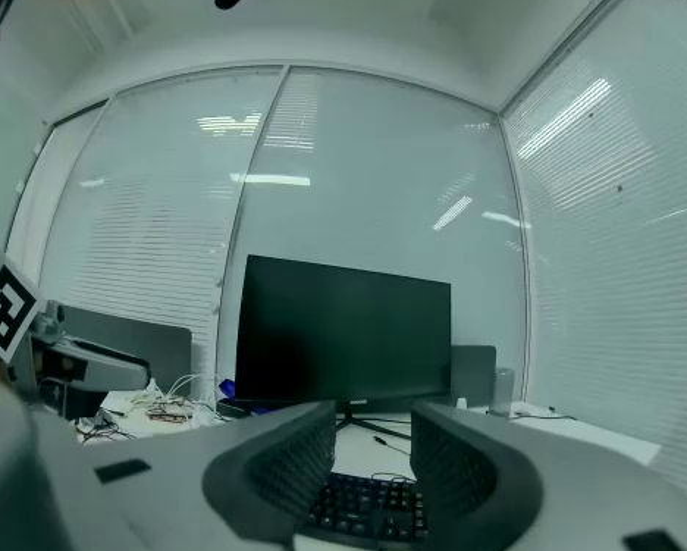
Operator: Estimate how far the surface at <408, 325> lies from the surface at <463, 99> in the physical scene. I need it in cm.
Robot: 135.9 cm
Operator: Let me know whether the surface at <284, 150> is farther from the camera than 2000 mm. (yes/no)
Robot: no
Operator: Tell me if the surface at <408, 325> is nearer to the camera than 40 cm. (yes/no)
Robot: no
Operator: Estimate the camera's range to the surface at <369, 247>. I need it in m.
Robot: 0.797 m
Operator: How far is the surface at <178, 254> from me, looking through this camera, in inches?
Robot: 29.1 in
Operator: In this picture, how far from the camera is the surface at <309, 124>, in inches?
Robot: 35.0 in
